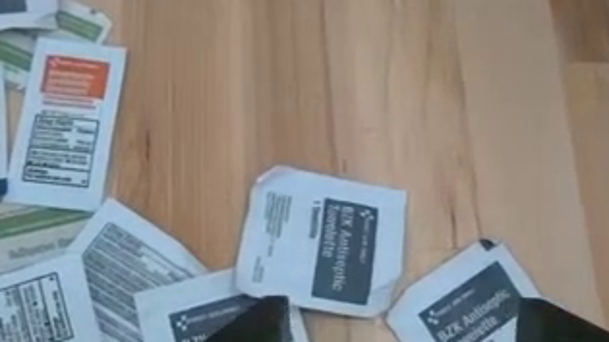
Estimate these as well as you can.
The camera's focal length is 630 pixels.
width of the dark label located at column 350, row 219 (cm)? No need to be exact. Number only.
Answer:
2
Let me know the depth of the dark label located at column 350, row 219. (Unit: cm) No need to be exact. Number only.
Answer:
23
Compute the real length of the dark label located at column 350, row 219. (Unit: cm) No need to be exact. Number only.
Answer:
4
